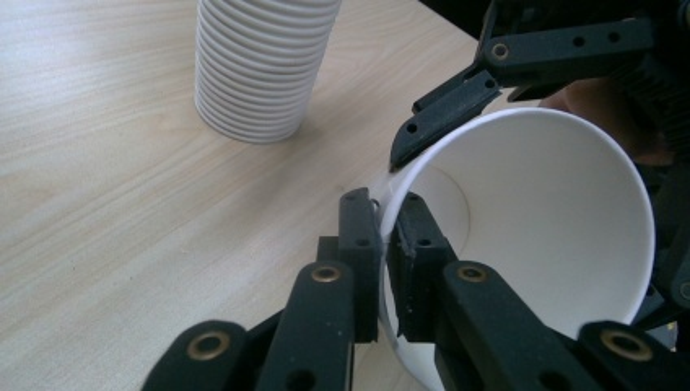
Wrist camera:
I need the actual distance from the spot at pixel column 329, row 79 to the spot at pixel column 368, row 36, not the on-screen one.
0.11 metres
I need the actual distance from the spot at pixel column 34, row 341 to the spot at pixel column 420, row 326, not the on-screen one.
0.14 metres
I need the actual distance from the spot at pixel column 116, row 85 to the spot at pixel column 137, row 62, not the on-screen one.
0.03 metres
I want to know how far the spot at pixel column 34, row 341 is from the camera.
0.13 metres
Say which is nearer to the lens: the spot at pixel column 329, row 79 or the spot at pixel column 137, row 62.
The spot at pixel column 137, row 62
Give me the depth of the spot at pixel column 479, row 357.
0.05 metres
